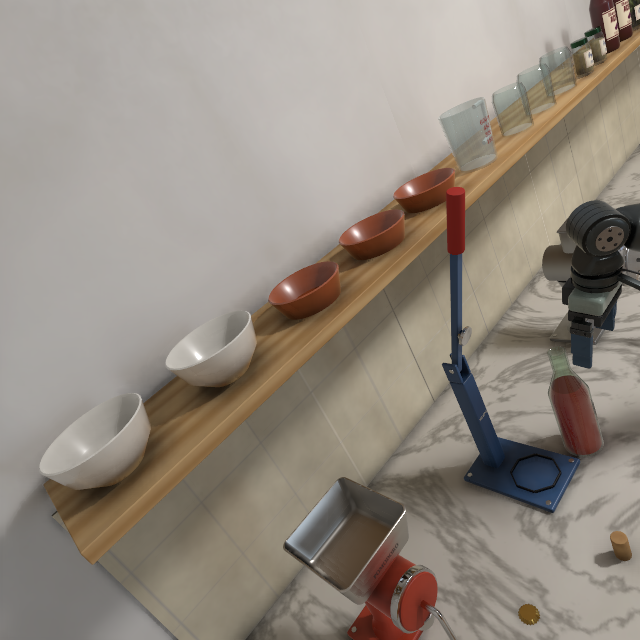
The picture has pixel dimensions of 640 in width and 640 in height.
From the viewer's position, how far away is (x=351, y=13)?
40.23 inches

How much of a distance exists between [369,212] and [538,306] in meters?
0.662

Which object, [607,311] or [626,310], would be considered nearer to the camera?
[607,311]

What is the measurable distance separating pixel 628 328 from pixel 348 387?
0.717 m

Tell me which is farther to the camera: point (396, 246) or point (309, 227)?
point (309, 227)

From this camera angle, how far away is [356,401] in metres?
1.087

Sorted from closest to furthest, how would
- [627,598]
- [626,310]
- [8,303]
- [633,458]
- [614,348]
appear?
1. [8,303]
2. [627,598]
3. [633,458]
4. [614,348]
5. [626,310]

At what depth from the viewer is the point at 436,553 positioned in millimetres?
907

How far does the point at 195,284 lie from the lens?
0.834 meters

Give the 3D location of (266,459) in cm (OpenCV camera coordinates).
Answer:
(-10.6, 27.5, 94.1)

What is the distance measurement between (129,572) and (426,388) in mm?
784

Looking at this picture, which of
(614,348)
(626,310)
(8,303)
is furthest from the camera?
(626,310)

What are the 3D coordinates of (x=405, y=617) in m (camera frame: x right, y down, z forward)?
(0.110, 0.384, 0.616)

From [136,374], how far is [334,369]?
42.2cm

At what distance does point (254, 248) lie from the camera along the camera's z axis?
904 millimetres

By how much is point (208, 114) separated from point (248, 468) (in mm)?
651

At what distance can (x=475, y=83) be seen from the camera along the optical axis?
1.313 metres

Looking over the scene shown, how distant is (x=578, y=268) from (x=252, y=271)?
1.810 ft

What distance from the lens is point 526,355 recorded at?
1.260 metres

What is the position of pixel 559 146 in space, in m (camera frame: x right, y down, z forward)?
(0.813, -0.589, 1.620)

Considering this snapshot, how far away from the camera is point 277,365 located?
0.678 meters

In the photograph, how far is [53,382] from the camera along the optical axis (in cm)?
70.4

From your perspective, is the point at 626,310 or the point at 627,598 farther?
the point at 626,310
